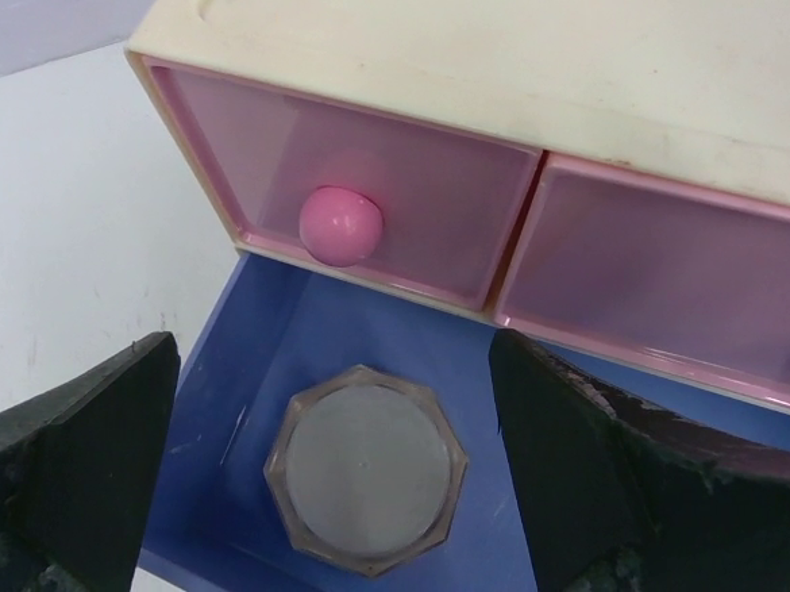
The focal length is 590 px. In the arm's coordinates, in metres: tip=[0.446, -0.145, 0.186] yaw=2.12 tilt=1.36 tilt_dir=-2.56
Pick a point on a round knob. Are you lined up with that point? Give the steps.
Round knob: at (342, 219)
Where the gripper would land if lowered straight down: (355, 401)
Offset right in the picture ≈ 0.006 m, ignoring height (the point only appears left of the landing spot because of the viewpoint)
Offset up in the picture ≈ 0.017 m
Picture right, in the arm's axes = (cos(yaw), sin(yaw)) = (cos(2.12), sin(2.12)) = (-0.522, 0.853)
Picture up, in the arm's axes = (-sin(yaw), cos(yaw)) = (-0.853, -0.522)
Move = offset right * picture right + offset up * picture up = 0.006 * (-0.522, 0.853) + 0.017 * (-0.853, -0.522) = (-0.018, -0.004) m
New position = tip + move = (0.446, -0.145) + (-0.018, -0.004) = (0.428, -0.149) m
Distance to move = sqrt((-0.018)^2 + (-0.004)^2) = 0.018 m
Lined up (within 0.02 m)? 0.018 < 0.02, so yes
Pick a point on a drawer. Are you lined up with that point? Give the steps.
Drawer: at (438, 183)
Where the gripper would land if lowered straight down: (355, 401)
Offset right in the picture ≈ 0.026 m
Offset up in the picture ≈ 0.014 m
Picture right, in the arm's axes = (cos(yaw), sin(yaw)) = (cos(2.12), sin(2.12)) = (-0.522, 0.853)
Picture up, in the arm's axes = (-sin(yaw), cos(yaw)) = (-0.853, -0.522)
Move = offset right * picture right + offset up * picture up = 0.026 * (-0.522, 0.853) + 0.014 * (-0.853, -0.522) = (-0.026, 0.015) m
New position = tip + move = (0.446, -0.145) + (-0.026, 0.015) = (0.420, -0.130) m
Distance to move = sqrt((-0.026)^2 + 0.015^2) = 0.030 m
Lined up (within 0.02 m)? 0.030 >= 0.02, so no
